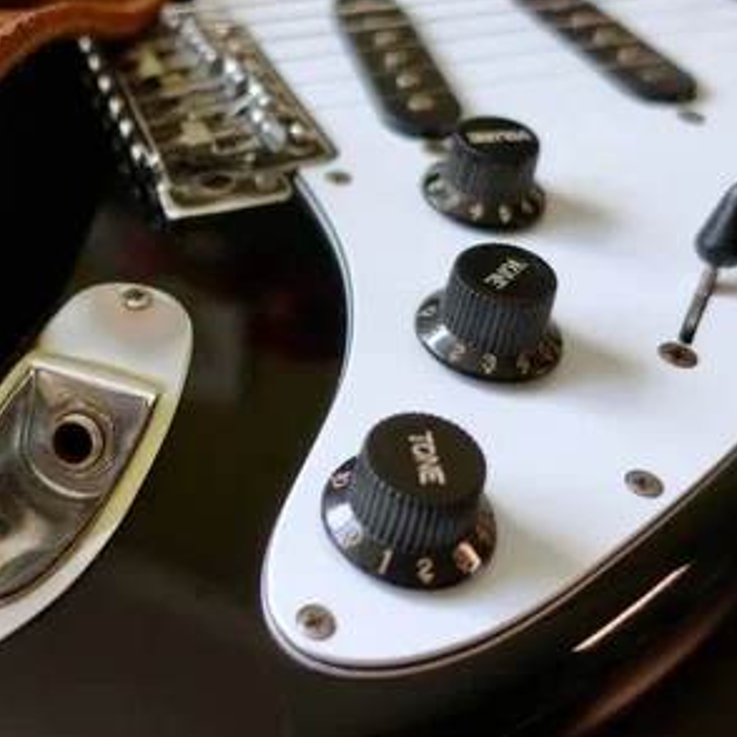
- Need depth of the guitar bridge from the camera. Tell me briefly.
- About 54.3 centimeters.
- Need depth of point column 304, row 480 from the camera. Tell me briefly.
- About 44.6 centimeters.
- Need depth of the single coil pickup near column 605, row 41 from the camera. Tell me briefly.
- About 58.8 centimeters.
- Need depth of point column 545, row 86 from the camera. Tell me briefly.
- About 57.0 centimeters.
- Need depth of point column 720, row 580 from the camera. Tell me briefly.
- About 45.0 centimeters.
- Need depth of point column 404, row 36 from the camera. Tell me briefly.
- About 58.3 centimeters.
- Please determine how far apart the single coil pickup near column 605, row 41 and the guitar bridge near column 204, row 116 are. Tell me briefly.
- Best guess: 12.8 centimeters.
